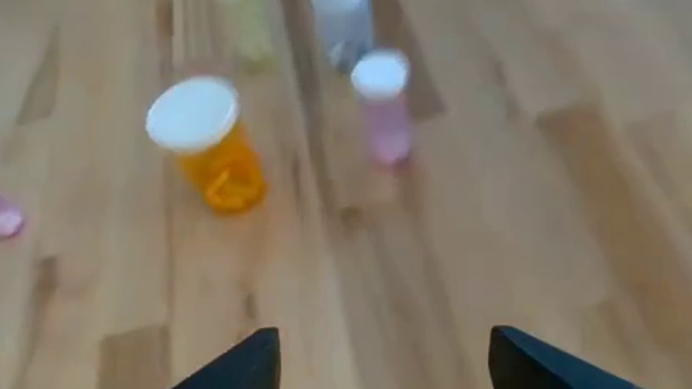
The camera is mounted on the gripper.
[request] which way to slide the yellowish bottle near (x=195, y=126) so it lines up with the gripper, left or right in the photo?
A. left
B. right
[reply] B
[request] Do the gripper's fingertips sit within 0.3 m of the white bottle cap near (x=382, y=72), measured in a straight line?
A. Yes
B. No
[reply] A
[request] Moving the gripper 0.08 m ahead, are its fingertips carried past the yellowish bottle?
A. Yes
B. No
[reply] B
